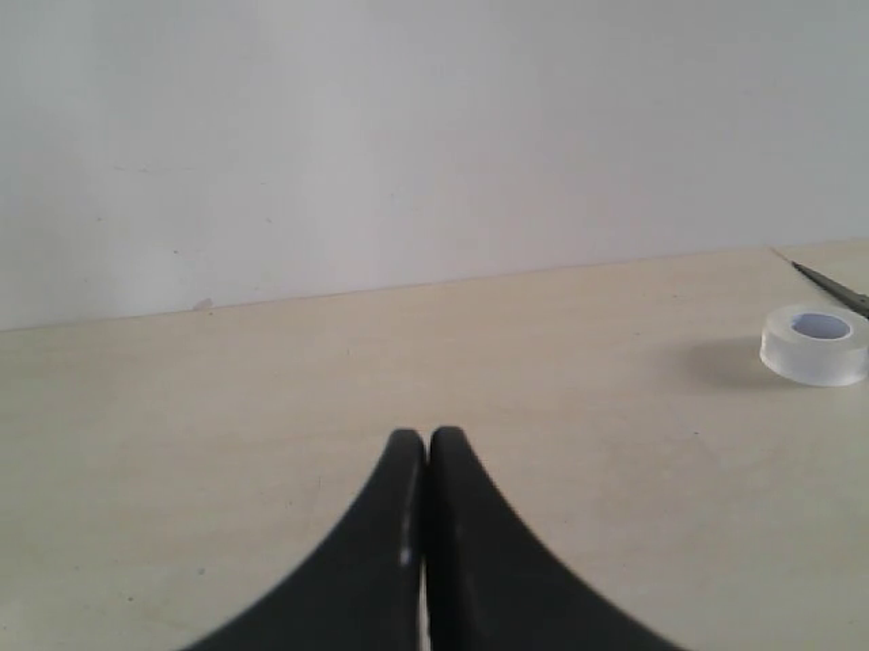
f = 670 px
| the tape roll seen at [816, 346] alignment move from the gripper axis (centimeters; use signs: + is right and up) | [26, -12] |
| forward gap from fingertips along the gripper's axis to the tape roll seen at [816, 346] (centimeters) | 31 |
